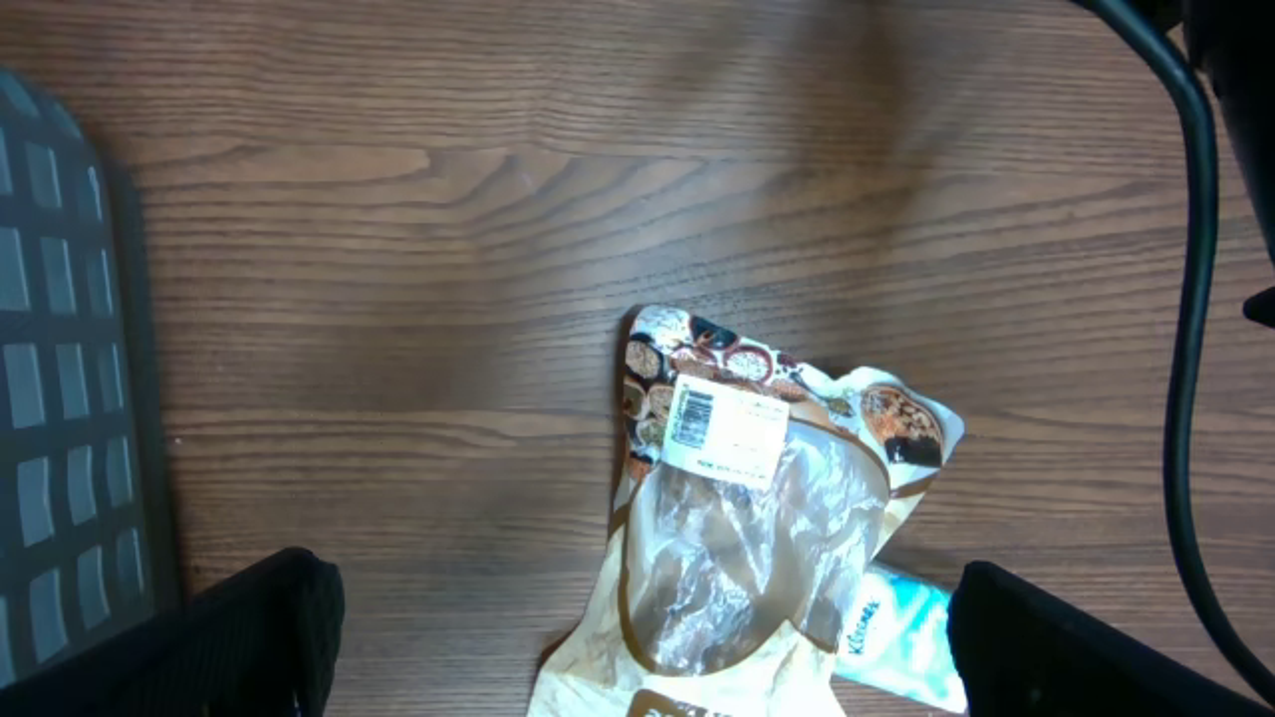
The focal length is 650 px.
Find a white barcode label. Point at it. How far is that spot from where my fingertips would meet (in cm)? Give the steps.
Where the fingertips would meet: at (635, 590), depth ≈ 9.5 cm
White barcode label: at (722, 427), depth ≈ 27.1 cm
Forward = object depth − fingertip depth = 27.1 − 9.5 = 17.6 cm
Right of the fingertips ≈ 3.4 cm
Down from the fingertips ≈ -0.6 cm
Distance = √(forward² + right² + down²) = √(17.6² + 3.4² + (-0.6)²) = 17.9 cm
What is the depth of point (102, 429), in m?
0.234
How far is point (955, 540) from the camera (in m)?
0.334
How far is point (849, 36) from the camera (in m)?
0.318
